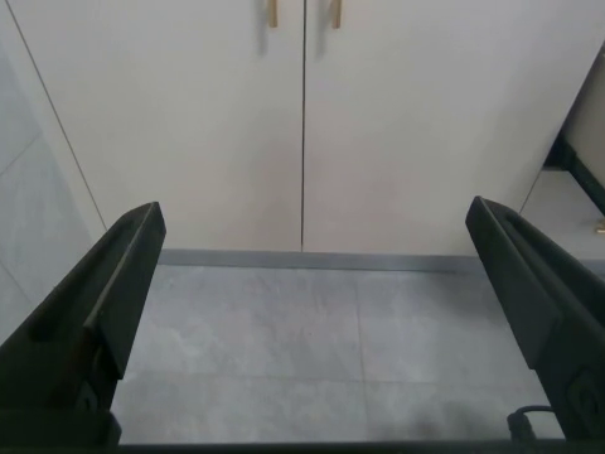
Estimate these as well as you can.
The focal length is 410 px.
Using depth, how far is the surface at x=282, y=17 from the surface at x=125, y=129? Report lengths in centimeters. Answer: ~32.4 cm
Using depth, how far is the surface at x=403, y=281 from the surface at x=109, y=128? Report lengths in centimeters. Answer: ~71.0 cm
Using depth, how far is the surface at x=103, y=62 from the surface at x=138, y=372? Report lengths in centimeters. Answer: ~58.9 cm
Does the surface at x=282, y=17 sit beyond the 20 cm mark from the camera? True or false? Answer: true
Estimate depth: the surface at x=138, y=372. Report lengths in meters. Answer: ~0.811 m
